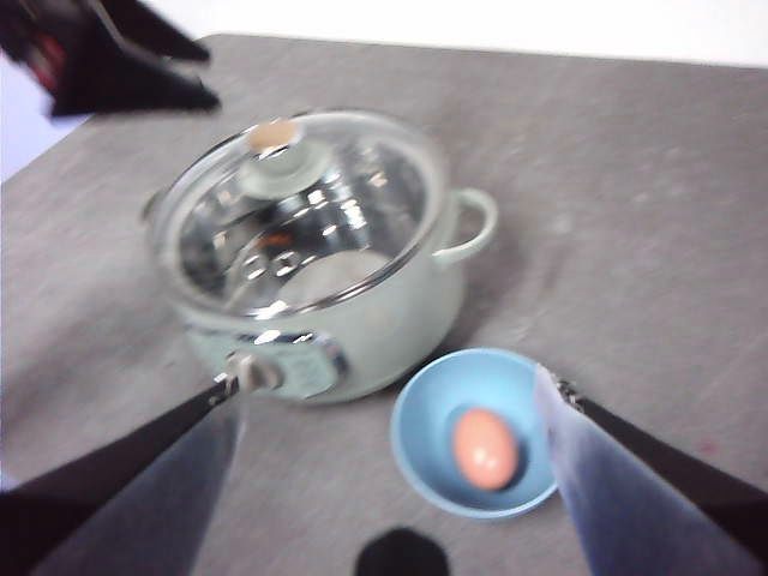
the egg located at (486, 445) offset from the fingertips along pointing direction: 18.9 centimetres
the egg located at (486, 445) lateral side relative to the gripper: right
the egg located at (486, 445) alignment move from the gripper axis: right 6.4 centimetres, down 16.2 centimetres
